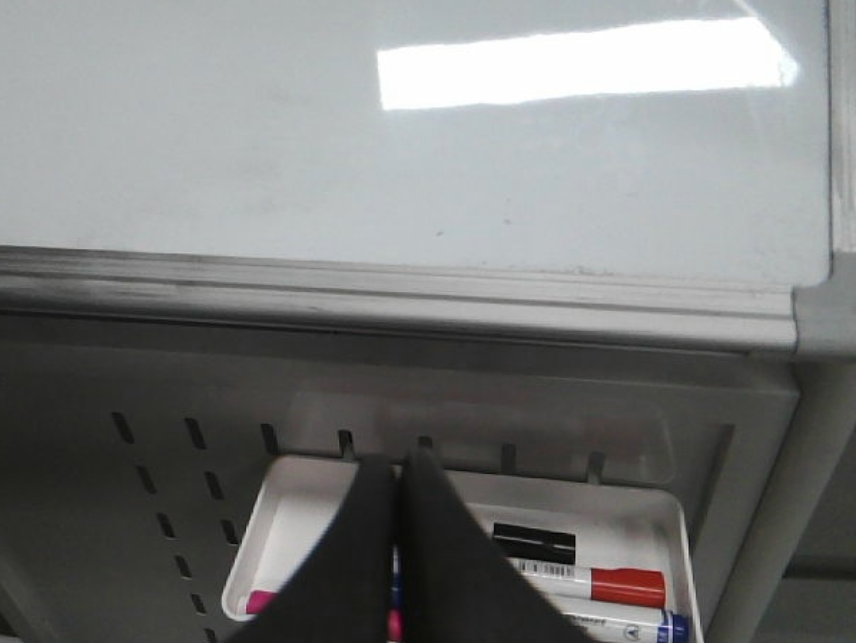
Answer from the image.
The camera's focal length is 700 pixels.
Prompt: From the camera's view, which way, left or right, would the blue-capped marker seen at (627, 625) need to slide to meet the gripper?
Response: left

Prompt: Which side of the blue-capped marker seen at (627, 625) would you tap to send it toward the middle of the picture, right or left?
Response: right

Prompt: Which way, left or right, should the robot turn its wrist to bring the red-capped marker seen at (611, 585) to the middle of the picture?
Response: right

